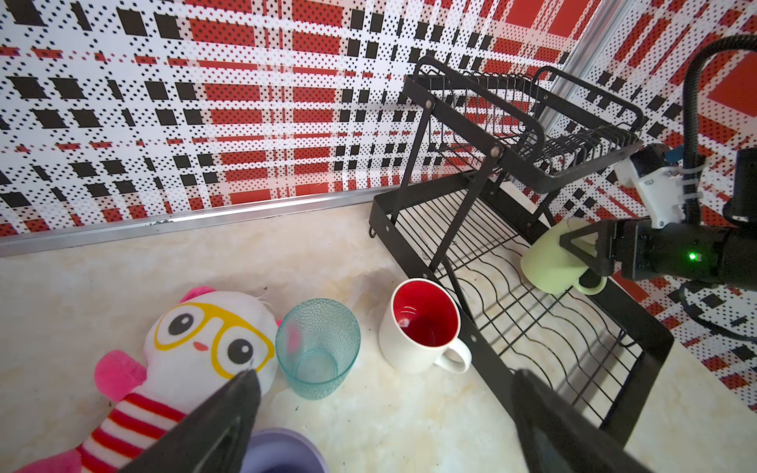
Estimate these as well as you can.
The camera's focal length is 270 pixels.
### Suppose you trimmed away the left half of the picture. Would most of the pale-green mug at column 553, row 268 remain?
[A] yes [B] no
[A] yes

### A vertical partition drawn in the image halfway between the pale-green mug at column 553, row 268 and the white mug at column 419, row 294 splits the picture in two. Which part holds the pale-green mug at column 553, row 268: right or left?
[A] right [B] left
[A] right

